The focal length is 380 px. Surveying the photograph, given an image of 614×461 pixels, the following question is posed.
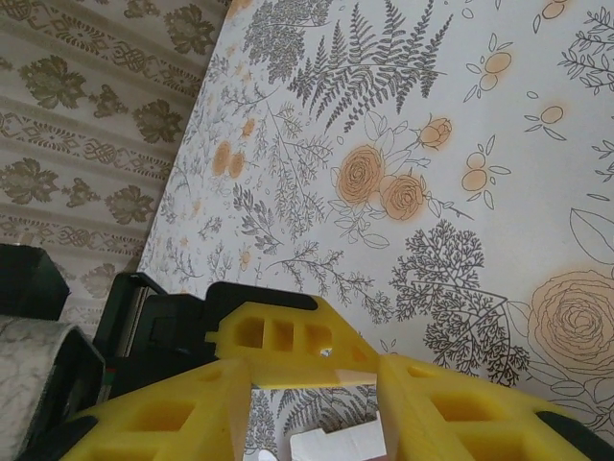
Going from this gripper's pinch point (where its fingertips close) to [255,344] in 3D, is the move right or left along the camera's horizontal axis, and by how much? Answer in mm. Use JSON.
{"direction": "left", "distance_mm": 21}

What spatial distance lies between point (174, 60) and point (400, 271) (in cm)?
50.2

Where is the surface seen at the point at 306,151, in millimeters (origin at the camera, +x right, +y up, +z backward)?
(-3, 62, -297)

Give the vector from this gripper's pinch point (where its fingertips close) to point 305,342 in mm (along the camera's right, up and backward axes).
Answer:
(-3, -4, -39)

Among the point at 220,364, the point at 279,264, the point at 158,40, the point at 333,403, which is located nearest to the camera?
the point at 220,364

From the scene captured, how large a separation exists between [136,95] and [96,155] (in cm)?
10.5

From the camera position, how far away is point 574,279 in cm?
14.6

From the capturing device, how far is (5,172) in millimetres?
495

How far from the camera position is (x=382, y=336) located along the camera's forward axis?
0.21 metres

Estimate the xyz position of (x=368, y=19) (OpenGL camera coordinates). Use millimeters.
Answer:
(43, 153, -270)

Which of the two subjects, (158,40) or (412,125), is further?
(158,40)

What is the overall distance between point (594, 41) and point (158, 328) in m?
0.21

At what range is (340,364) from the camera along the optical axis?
127 millimetres

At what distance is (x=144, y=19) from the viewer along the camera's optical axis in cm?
50.8

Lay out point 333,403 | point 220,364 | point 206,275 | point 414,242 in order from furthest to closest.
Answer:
point 206,275 → point 333,403 → point 414,242 → point 220,364

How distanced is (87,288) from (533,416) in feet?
2.27

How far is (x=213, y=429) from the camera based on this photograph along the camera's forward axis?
0.06 m

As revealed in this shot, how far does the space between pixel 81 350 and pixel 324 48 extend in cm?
28.9

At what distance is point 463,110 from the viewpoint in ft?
0.65

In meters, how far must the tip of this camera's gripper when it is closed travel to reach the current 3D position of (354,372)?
0.04

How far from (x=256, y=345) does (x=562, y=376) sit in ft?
0.39

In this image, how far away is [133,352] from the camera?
12.3cm

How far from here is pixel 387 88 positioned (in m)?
0.24

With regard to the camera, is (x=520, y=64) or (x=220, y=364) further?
(x=520, y=64)

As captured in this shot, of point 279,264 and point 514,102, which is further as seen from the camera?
point 279,264

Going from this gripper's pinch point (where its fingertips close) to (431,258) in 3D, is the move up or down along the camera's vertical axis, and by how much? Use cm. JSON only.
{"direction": "up", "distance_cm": 2.1}

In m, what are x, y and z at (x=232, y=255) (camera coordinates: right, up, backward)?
(-0.073, -0.024, -0.355)
